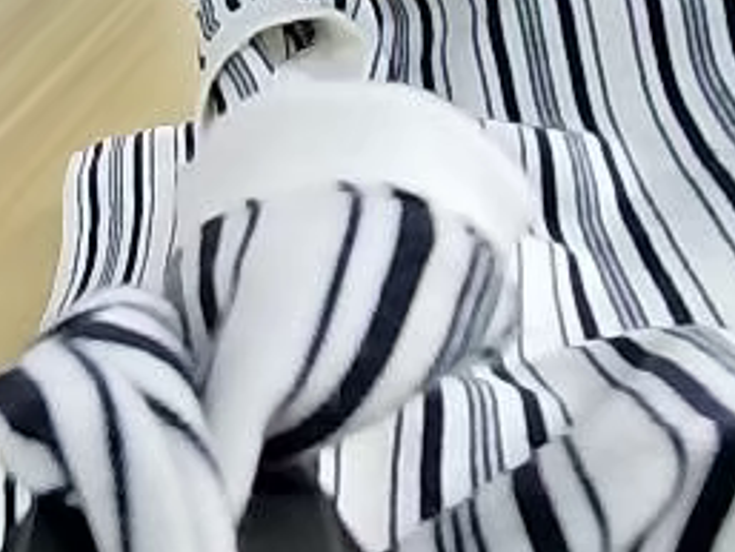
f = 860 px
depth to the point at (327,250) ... 8.2 cm
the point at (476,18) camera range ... 29.1 cm
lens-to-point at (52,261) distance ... 29.6 cm
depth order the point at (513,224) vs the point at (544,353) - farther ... The point at (544,353)
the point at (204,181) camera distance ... 10.1 cm
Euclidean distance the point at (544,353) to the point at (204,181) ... 10.9 cm
